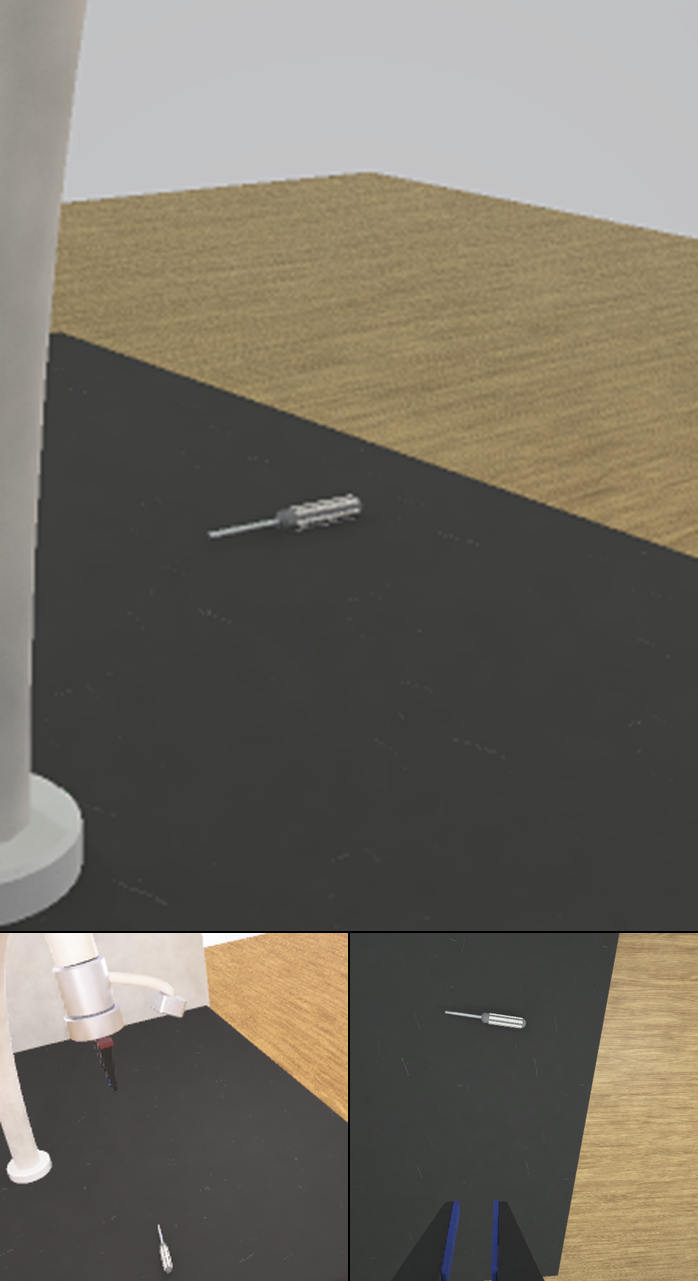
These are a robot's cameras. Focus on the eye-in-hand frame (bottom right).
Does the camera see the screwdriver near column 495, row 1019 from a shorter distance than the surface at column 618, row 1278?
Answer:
Yep
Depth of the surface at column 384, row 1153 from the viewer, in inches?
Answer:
About 17.6 in
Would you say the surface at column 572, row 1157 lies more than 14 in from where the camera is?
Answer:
Yep
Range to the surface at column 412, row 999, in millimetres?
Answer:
About 353 mm
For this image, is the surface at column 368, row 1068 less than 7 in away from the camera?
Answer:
Nope
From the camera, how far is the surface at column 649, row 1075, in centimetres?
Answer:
About 133.2 cm
